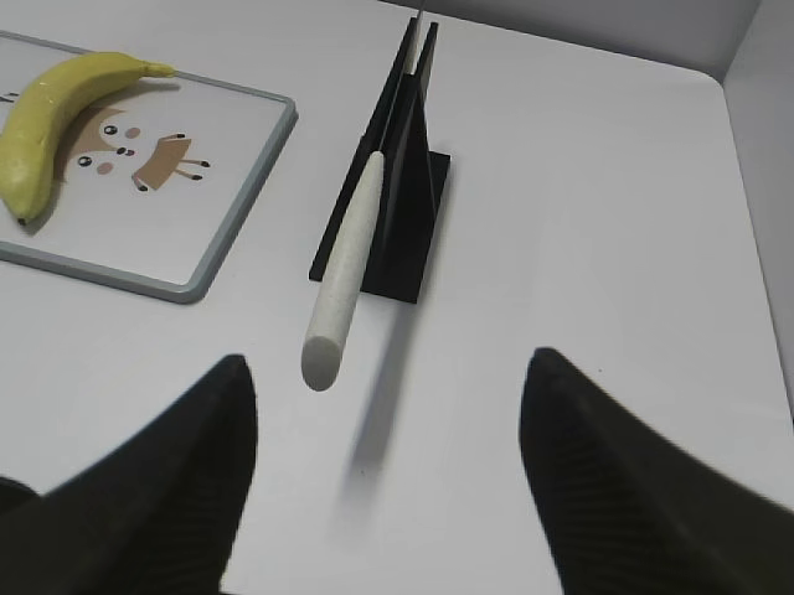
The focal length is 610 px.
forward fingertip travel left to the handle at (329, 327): 13.9 cm
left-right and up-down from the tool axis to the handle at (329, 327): left: 2.6 cm and down: 6.1 cm
